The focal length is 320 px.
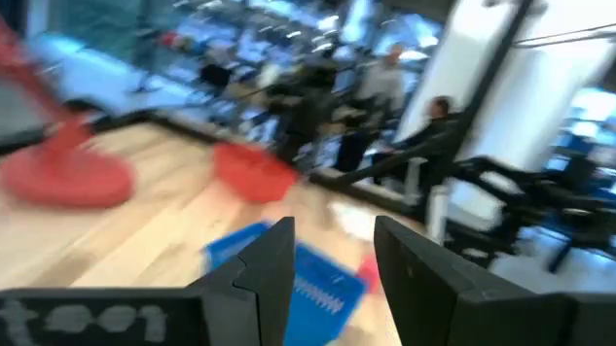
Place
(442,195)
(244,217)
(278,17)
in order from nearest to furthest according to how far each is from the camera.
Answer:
(244,217), (442,195), (278,17)

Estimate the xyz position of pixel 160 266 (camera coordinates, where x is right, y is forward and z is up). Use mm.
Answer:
(-164, 347, -104)

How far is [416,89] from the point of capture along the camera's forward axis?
10.109 feet

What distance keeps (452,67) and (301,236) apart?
9.684 ft

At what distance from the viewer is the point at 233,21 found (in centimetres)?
357.3

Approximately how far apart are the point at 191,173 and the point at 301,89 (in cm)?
25.9

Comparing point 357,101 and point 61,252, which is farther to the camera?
point 357,101

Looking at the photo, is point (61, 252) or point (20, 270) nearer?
point (20, 270)

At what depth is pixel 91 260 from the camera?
0.320 metres

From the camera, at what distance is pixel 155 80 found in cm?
374.0

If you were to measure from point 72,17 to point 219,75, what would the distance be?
1865 millimetres

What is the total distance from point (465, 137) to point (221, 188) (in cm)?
57.2

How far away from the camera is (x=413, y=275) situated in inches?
3.00

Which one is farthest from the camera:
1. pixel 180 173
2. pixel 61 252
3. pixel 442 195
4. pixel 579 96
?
pixel 579 96

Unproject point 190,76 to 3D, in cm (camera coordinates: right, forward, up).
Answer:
(-138.7, 371.5, 114.0)

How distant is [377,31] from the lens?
133.14 inches

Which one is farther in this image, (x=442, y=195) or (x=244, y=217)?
(x=442, y=195)

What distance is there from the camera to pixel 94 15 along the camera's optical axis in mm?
3564

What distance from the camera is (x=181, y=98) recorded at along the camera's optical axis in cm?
362.0

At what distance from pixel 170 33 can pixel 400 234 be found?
4171 millimetres

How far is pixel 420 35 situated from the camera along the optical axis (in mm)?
3226

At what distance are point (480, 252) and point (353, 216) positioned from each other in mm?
399

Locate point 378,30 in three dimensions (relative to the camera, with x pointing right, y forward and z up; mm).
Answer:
(752, 3376, 1529)
